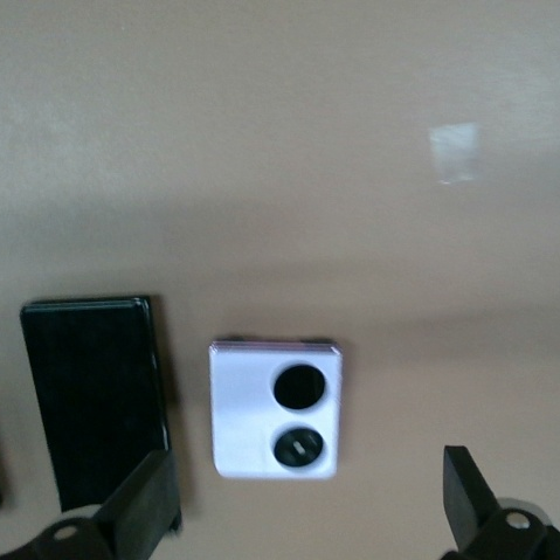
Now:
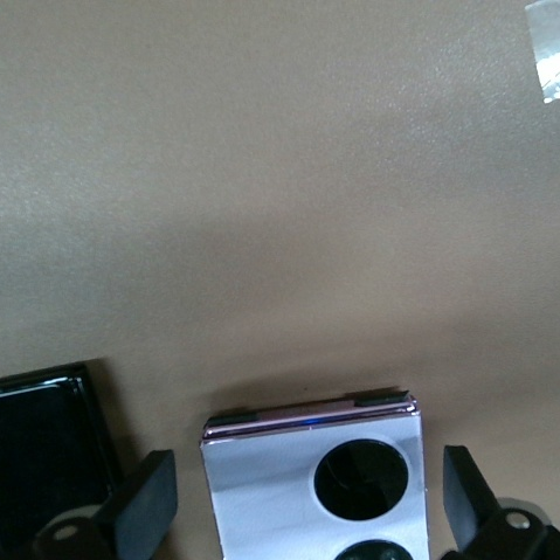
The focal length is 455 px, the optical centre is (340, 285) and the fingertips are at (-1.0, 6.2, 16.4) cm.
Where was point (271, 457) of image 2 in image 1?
[250, 366]
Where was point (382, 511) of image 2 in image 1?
[308, 405]
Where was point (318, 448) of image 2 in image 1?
[278, 364]
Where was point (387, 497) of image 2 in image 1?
[311, 397]
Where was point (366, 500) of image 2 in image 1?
[299, 398]
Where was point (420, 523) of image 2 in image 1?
[329, 417]
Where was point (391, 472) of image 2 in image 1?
[316, 383]
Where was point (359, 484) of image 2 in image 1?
[297, 388]
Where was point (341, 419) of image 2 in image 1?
[294, 350]
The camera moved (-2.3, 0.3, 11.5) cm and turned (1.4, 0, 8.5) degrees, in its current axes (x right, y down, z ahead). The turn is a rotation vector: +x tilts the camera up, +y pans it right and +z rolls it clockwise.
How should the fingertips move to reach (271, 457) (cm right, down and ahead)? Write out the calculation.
Match in image 1: (250, 366)
Lens distortion: small
Corrected for the turn = (250, 366) rotated by (-1.4, 0, -8.5) degrees = (263, 390)
Disparity in y = 390 − 457 = -67 px
Pixels from centre = 390 − 285 = 105 px
Depth = (focal length × move down − pixels from centre × move ahead) / disparity = (455 × 0.3 − 105 × 11.5) / (-67) = (136.5 − 1207.5) / (-67) = -1071 / (-67) = 16.0 cm
Right of the camera = (x − centre x) × depth / focal length = (271 − 340) × 16.0 / 455 = -2.4 cm
Down from the camera = (y − centre y) × depth / focal length = (457 − 285) × 16.0 / 455 = 6.0 cm
Offset = (right, down, depth) − fingertips = (-2.4, 6.0, 16.0) − (-1.0, 6.2, 16.4) = (-1.4, -0.2, -0.4) cm
Between the fingers? yes
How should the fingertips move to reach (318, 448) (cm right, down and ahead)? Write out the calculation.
Match in image 1: (278, 364)
Lens distortion: small
Corrected for the turn = (278, 364) rotated by (-1.4, 0, -8.5) degrees = (291, 384)
Disparity in y = 384 − 448 = -64 px
Pixels from centre = 384 − 285 = 99 px
Depth = (focal length × move down − pixels from centre × move ahead) / disparity = (455 × 0.3 − 99 × 11.5) / (-64) = (136.5 − 1138.5) / (-64) = -1002 / (-64) = 15.7 cm
Right of the camera = (x − centre x) × depth / focal length = (318 − 340) × 15.7 / 455 = -0.8 cm
Down from the camera = (y − centre y) × depth / focal length = (448 − 285) × 15.7 / 455 = 5.6 cm
Offset = (right, down, depth) − fingertips = (-0.8, 5.6, 15.7) − (-1.0, 6.2, 16.4) = (0.2, -0.6, -0.7) cm
Between the fingers? yes
